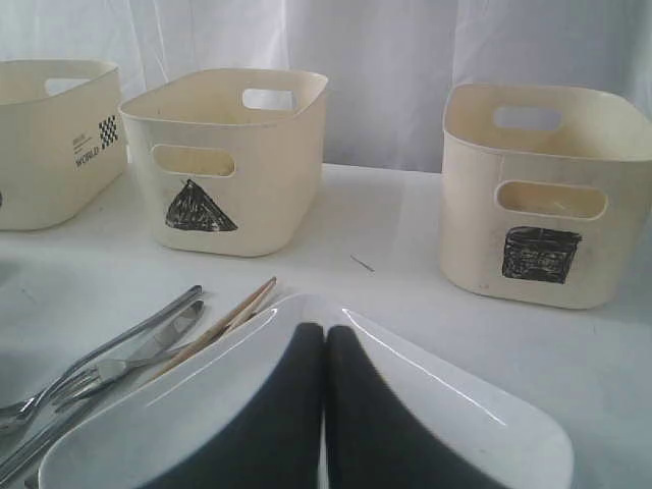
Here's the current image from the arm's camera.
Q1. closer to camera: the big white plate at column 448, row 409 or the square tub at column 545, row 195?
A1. the big white plate

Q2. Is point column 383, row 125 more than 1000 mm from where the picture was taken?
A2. no

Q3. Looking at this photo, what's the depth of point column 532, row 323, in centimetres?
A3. 43.7 cm

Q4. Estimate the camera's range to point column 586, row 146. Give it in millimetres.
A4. 548 mm

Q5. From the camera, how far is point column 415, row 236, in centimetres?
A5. 57.6 cm

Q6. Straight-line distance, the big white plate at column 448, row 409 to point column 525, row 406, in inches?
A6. 1.9 in

